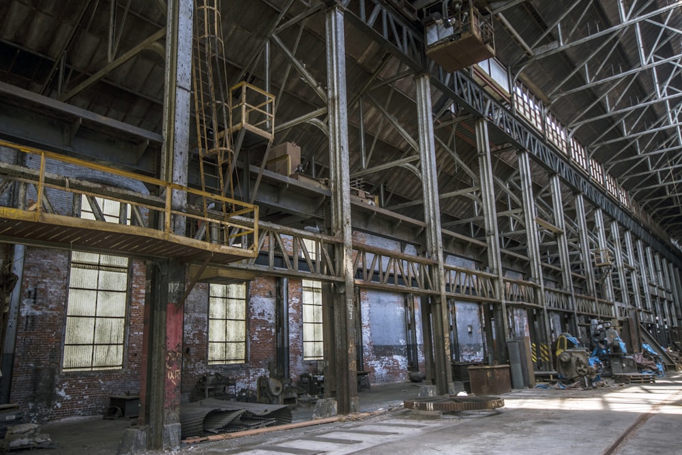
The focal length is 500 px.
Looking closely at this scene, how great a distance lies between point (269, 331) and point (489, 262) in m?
8.83

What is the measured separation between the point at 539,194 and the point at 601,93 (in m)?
8.22

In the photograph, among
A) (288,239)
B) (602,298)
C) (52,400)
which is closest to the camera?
(52,400)

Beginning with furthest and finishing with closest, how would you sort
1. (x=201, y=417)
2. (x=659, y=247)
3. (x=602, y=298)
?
(x=659, y=247) → (x=602, y=298) → (x=201, y=417)

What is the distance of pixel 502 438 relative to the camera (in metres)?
8.16

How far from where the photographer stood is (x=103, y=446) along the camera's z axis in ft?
29.9

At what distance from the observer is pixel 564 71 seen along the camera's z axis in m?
27.1

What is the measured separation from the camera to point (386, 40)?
595 inches

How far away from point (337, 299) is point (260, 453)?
493 centimetres

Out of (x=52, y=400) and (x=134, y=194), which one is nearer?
(x=134, y=194)

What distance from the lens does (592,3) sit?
23.4m

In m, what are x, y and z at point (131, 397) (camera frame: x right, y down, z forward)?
(-5.47, 4.45, 13.02)

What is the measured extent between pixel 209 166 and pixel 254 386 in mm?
8422

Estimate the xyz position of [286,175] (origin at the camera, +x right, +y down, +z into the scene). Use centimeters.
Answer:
(-156, -147, 1414)

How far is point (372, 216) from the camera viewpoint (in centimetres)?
1756

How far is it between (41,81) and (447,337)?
13383 mm

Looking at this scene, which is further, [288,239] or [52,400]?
[288,239]

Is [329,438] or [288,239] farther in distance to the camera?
[288,239]

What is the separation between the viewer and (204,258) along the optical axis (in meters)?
8.66

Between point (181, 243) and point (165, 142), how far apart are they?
2.18 m

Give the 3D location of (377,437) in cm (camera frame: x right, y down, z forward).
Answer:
(64, 368, 871)

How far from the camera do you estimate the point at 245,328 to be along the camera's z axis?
17516 millimetres

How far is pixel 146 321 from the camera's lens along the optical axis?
852 cm
